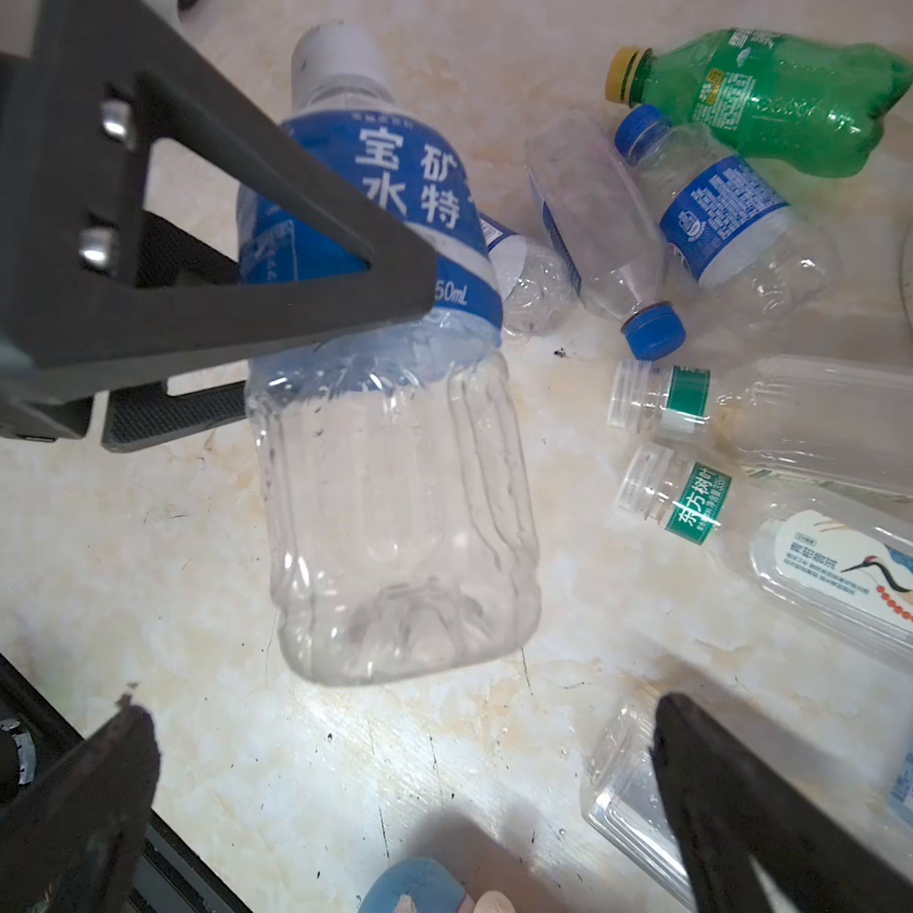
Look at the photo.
**Select left or right: where is the green bottle relative to the gripper in the picture?
1. right
2. left**
1

**Relative to where the green bottle is in the frame, is the blue cap at 655,334 up or down?
1. down
2. up**
1

**Keeping the blue cap at 655,334 where it is, which way must the green bottle be moved to reach it, right or left?
1. right
2. left**
2

